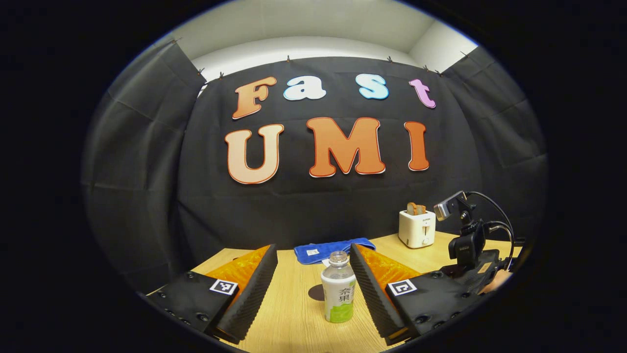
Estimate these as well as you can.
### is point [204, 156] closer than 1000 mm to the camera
yes

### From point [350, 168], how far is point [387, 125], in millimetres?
326 mm

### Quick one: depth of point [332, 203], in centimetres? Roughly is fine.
67 cm

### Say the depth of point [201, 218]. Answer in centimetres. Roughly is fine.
63 cm

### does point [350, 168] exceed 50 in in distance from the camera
no

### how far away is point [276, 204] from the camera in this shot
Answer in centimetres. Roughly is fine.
65 cm

